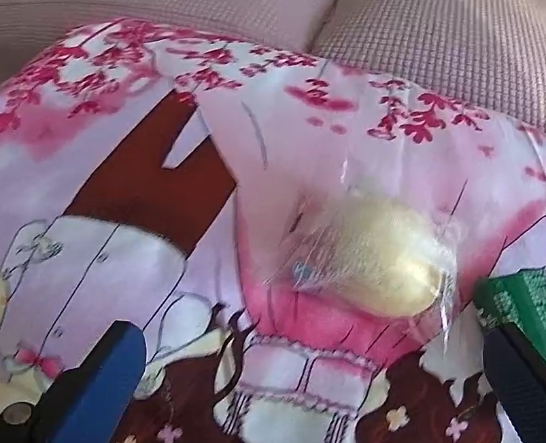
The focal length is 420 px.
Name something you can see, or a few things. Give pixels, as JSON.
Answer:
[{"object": "clear-wrapped yellow bun", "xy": [382, 258]}]

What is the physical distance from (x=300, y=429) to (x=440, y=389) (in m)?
0.068

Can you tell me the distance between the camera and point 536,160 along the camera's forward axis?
25.6cm

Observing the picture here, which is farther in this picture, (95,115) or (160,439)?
(95,115)

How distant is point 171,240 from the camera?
0.207 m

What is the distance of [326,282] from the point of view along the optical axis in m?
0.183

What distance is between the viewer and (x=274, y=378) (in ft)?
0.590

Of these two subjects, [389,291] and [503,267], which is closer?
[389,291]

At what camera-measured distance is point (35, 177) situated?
8.91 inches

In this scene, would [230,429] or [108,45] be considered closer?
[230,429]

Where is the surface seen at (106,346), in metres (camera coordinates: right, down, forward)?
(-0.043, 0.032, 0.098)

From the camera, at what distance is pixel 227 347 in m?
0.186

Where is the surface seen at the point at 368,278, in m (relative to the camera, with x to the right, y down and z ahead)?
(0.041, 0.025, 0.175)

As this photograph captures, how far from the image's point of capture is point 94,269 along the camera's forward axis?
194mm

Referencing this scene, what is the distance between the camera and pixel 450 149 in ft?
0.844

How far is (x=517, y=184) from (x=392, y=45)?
0.187m

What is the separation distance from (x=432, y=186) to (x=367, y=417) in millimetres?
143
